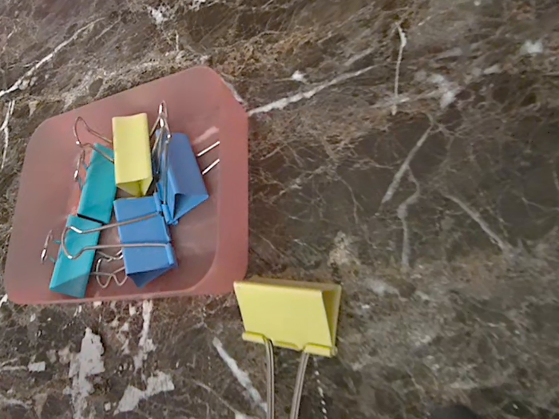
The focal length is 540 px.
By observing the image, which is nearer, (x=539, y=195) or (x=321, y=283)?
(x=539, y=195)

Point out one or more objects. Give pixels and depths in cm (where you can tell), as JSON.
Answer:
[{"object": "dusty-pink storage box", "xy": [215, 185]}, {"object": "large yellow clip", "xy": [289, 317], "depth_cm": 28.9}]

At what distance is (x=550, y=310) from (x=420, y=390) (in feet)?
0.207

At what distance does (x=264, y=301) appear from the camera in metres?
0.293

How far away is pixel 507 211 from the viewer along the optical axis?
0.897 feet

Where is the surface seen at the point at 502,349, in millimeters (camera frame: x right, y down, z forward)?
(90, 53, 261)

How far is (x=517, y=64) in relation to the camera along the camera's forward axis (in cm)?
28.8

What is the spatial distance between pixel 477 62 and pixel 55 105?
0.342 meters

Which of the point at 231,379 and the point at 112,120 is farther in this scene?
the point at 112,120

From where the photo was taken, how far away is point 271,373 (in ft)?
0.977

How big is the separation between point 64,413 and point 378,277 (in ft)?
0.738

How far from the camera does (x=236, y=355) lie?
31.4cm

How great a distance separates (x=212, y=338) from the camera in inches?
12.75

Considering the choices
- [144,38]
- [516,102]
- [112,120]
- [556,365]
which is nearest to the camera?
[556,365]

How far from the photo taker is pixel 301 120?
335mm

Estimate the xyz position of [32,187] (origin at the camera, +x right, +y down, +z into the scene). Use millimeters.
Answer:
(-187, -14, 378)

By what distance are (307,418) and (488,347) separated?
0.090 m

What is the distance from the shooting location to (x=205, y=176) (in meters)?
0.357
